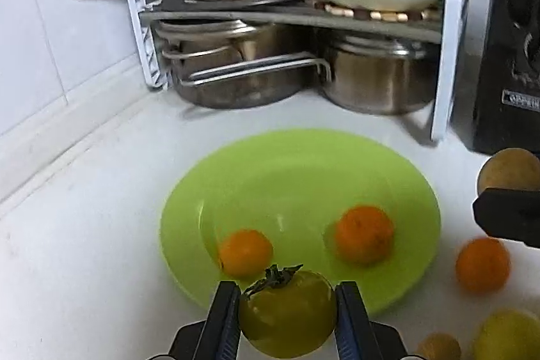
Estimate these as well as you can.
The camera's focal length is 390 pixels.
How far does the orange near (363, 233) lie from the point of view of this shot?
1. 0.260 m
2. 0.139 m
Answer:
1
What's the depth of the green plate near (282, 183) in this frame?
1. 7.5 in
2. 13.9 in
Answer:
2
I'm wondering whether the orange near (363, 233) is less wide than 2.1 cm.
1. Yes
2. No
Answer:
2
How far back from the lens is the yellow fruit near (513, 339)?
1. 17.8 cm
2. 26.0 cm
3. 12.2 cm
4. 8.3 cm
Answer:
1
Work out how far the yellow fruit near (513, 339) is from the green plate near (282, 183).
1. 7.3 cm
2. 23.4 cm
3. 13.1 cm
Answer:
2
